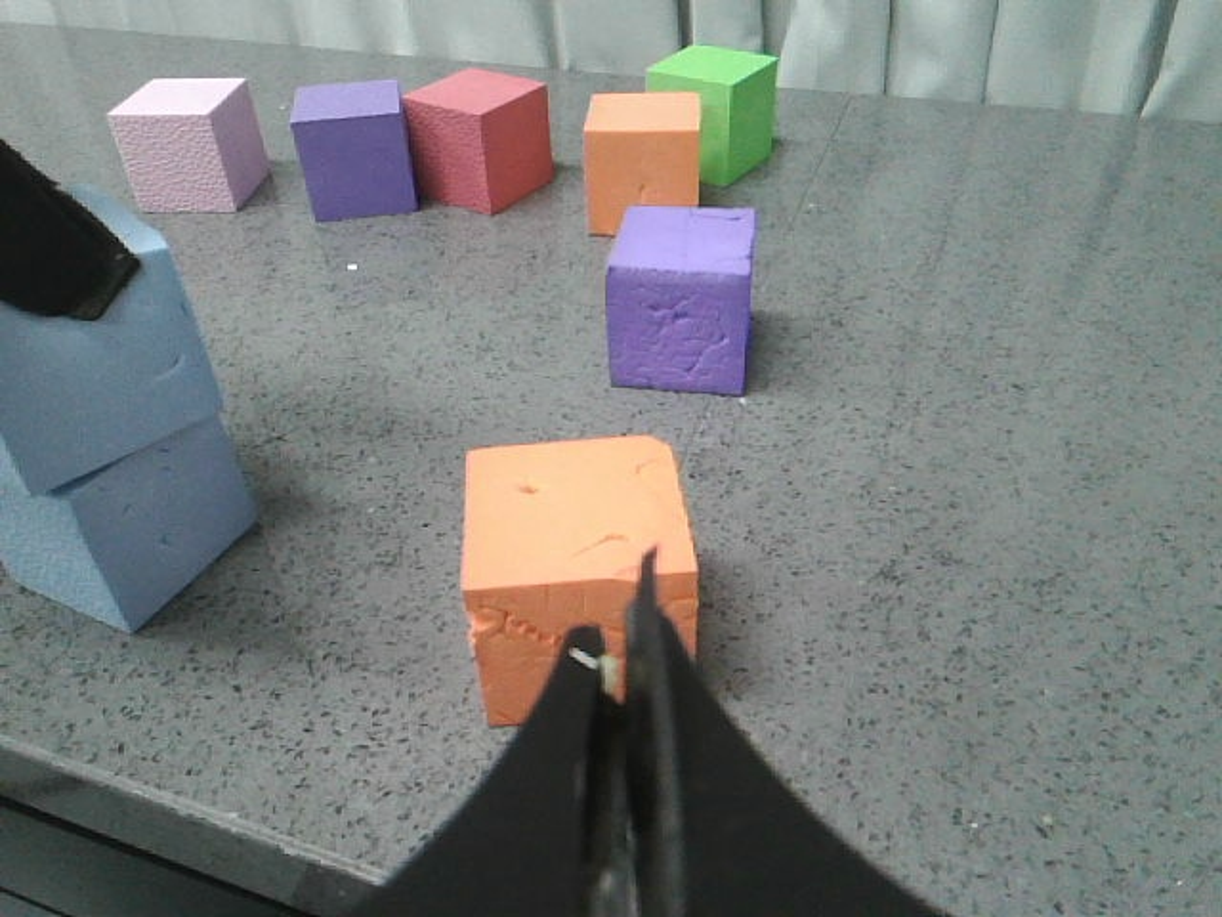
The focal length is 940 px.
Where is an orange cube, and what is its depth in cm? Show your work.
Pixel: (562, 524)
Endpoints: (462, 589), (696, 567)
Size in the image = sqrt((696 - 462)**2 + (589 - 567)**2) = 235 px
Physical size ~ 6.2 cm
Distance = focal length * physical size / size in the image = 940 * 6.2 / 235 = 24.8 cm
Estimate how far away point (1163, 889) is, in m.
0.239
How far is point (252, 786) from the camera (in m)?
0.270
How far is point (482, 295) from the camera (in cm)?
48.4
